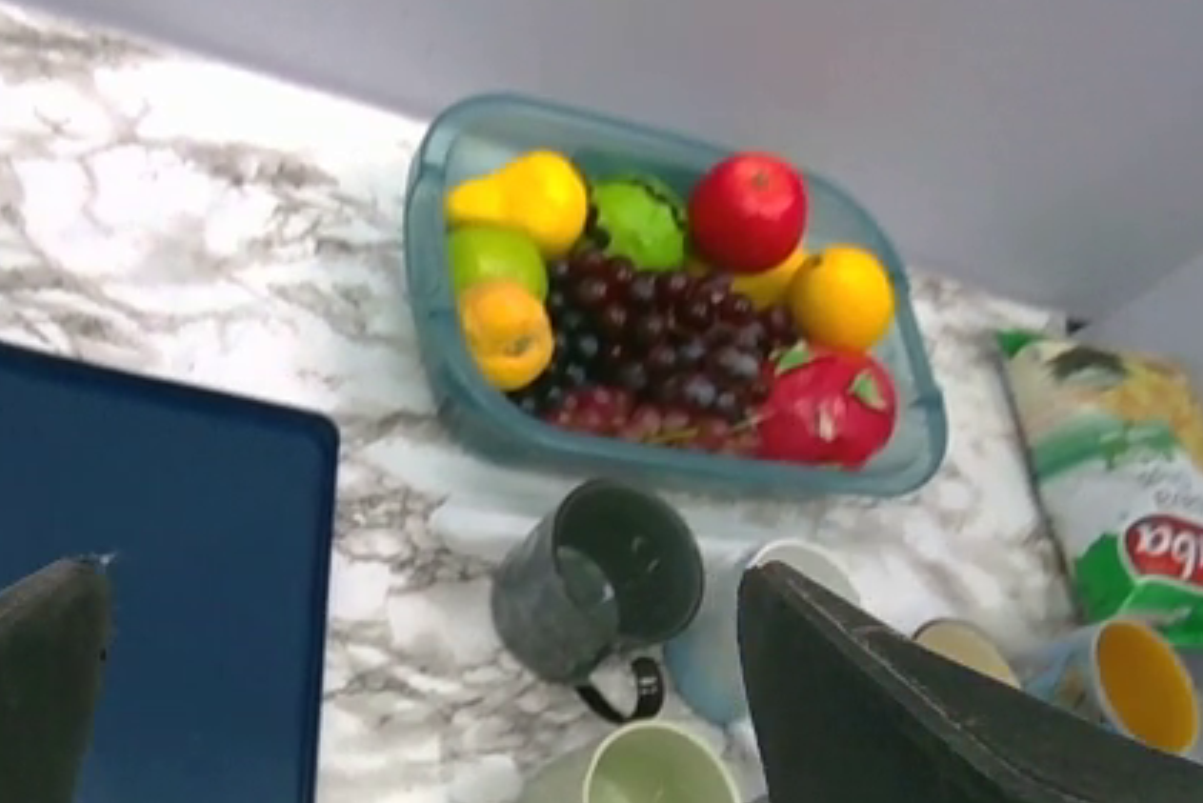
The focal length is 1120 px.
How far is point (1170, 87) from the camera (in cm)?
76.6
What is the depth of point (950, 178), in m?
0.848
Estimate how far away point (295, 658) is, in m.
0.572
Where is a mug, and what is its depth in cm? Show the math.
Position in the image: (1110, 672)
Opposite edges: (1052, 643), (1198, 709)
Size in the image = sqrt((1198 - 1052)^2 + (709 - 643)^2) = 160 px
Real size ≈ 9.4 cm
Distance from the camera = focal length * real size / size in the image = 1120 * 9.4 / 160 = 65.8 cm
